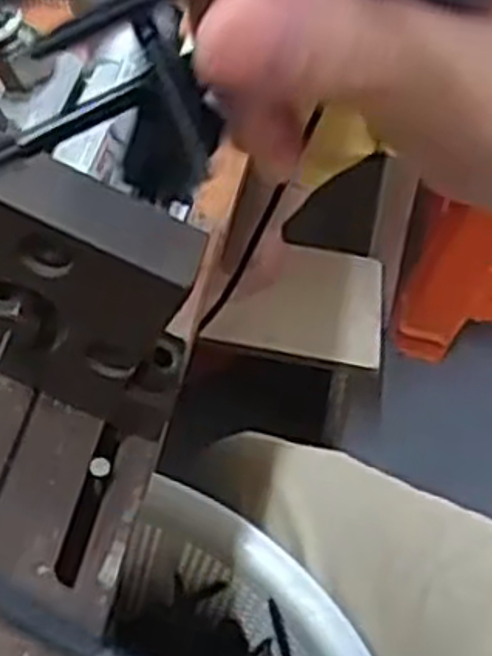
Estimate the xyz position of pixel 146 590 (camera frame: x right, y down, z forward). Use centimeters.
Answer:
(-5.2, 13.5, 53.3)

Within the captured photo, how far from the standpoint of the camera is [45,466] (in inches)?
11.01

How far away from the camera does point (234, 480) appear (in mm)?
614

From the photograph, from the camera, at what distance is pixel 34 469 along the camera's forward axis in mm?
278

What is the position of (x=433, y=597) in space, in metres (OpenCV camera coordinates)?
(0.085, 0.123, 0.478)

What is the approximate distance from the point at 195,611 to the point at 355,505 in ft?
0.322

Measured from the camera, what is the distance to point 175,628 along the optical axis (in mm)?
528

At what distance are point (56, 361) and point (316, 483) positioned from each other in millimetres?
303

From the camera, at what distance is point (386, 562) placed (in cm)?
49.7

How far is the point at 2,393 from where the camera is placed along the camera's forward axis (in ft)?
0.932

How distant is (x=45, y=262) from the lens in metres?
0.248

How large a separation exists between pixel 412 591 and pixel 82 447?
0.808 feet

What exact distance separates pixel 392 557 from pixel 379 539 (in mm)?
12

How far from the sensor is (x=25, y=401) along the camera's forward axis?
28.6 cm

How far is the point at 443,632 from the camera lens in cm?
46.6

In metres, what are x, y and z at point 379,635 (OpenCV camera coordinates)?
(0.061, 0.140, 0.478)
